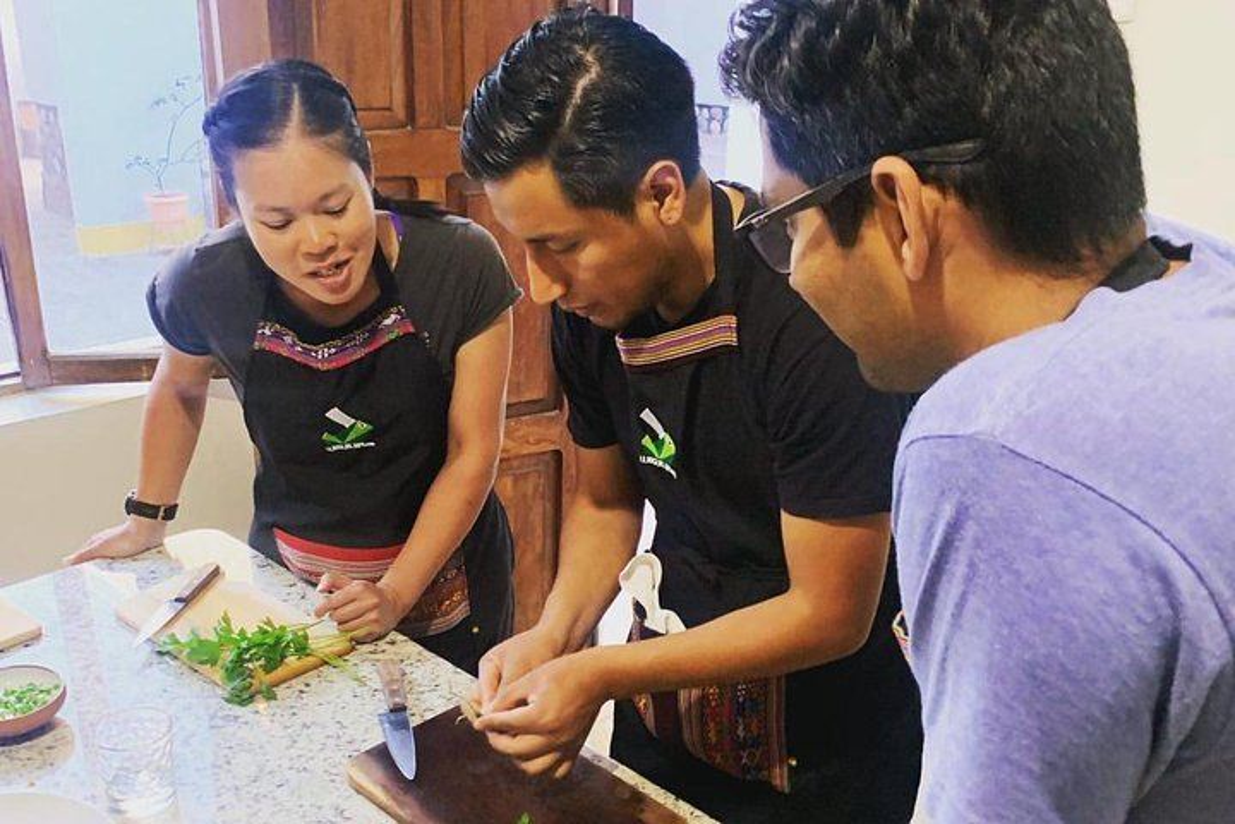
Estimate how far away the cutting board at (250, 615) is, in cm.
135.3
